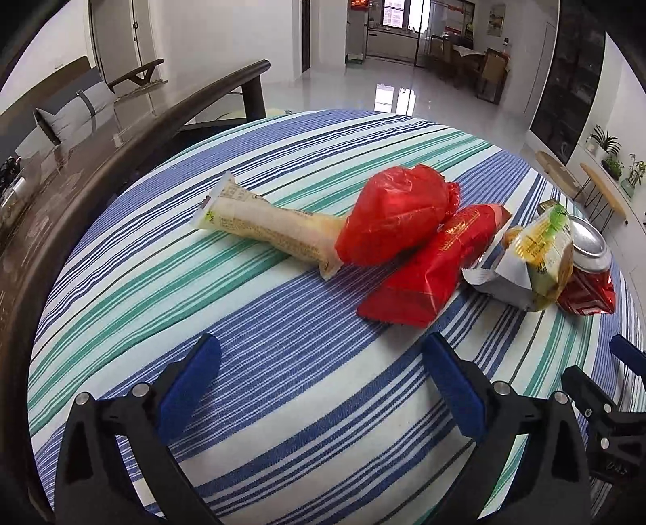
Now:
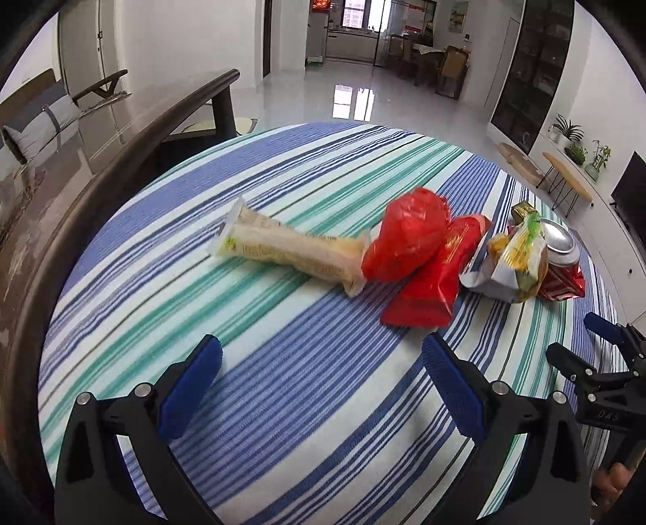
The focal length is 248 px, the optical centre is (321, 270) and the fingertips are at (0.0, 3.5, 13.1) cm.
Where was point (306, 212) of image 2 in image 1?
[300, 192]
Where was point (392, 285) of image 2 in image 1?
[376, 272]
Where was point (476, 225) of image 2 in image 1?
[490, 214]
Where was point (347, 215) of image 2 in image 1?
[343, 197]
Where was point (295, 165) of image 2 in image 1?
[302, 147]
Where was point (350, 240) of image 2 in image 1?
[331, 218]
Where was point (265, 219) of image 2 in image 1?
[243, 193]
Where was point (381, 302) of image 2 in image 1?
[363, 290]
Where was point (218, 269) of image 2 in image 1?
[200, 242]
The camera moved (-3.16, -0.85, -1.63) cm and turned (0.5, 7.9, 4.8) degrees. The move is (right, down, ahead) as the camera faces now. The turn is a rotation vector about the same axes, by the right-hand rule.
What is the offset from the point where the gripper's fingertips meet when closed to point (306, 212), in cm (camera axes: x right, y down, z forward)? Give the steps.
In image 1: (300, 192)
Lens distortion: small
With the camera's turn undone = (300, 192) rotated by (-0.5, -7.9, -4.8) degrees = (258, 196)
Parallax in x = 258 − 306 = -48 px
Pixels from centre = 258 − 321 = -63 px
Depth = (focal length × move right − pixels from centre × move ahead) / parallax = (248 × (-3.16) − (-63) × (-1.63)) / (-48) = (-783.68 − 102.69) / (-48) = -886.37 / (-48) = 18.5 cm
Right of the camera = (x − centre x) × depth / focal length = (306 − 321) × 18.5 / 248 = -1.1 cm
Down from the camera = (y − centre y) × depth / focal length = (212 − 270) × 18.5 / 248 = -4.3 cm
From the fingertips = (right, down, depth) − fingertips = (-1.1, -4.3, 18.5) − (0.0, 3.5, 13.1) = (-1.1, -7.8, 5.4) cm
Is that point where the fingertips would close? no
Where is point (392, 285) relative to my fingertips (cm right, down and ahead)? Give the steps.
In image 1: (376, 272)
Lens distortion: small
With the camera's turn undone = (376, 272) rotated by (-0.5, -7.9, -4.8) degrees = (341, 271)
Parallax in x = 341 − 392 = -51 px
Pixels from centre = 341 − 321 = 20 px
Depth = (focal length × move right − pixels from centre × move ahead) / parallax = (248 × (-3.16) − 20 × (-1.63)) / (-51) = (-783.68 − (-32.6)) / (-51) = -751.08 / (-51) = 14.7 cm
Right of the camera = (x − centre x) × depth / focal length = (392 − 321) × 14.7 / 248 = 4.2 cm
Down from the camera = (y − centre y) × depth / focal length = (285 − 270) × 14.7 / 248 = 0.9 cm
From the fingertips = (right, down, depth) − fingertips = (4.2, 0.9, 14.7) − (0.0, 3.5, 13.1) = (4.2, -2.6, 1.6) cm
Is that point where the fingertips would close? no
